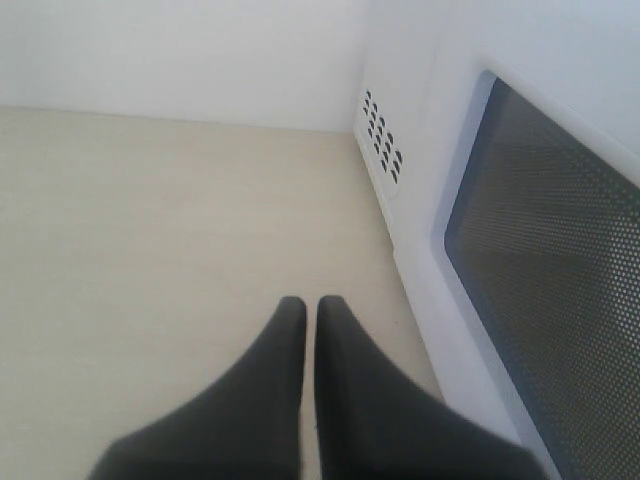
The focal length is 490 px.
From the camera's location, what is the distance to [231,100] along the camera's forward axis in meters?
0.63

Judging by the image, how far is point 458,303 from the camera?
307 millimetres

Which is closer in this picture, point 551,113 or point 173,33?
point 551,113

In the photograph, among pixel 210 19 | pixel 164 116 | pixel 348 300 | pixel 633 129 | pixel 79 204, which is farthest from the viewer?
pixel 164 116

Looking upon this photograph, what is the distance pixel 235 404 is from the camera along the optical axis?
0.07 meters

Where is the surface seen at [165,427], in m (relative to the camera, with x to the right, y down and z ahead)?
(-0.019, 0.026, 0.061)

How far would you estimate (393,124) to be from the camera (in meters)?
0.47

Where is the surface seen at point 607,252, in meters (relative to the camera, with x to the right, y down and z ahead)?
(0.115, 0.014, 0.198)

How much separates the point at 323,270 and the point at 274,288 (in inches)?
1.95

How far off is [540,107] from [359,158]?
0.39 metres

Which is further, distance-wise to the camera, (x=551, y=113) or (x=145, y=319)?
(x=145, y=319)

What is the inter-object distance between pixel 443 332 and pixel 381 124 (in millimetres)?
253

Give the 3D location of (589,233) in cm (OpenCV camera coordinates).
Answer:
(11.3, 0.7, 20.8)

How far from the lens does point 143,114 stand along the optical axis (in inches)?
24.90

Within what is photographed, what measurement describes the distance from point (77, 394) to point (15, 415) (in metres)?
0.03

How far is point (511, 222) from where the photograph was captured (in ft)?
0.86

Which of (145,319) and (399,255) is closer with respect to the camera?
(145,319)

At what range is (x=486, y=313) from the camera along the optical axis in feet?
0.93

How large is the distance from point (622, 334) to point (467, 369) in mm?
114

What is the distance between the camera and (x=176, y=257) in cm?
41.8

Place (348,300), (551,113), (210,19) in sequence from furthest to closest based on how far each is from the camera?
(210,19)
(348,300)
(551,113)

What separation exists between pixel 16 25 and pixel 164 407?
0.48 m

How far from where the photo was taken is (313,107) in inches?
25.47
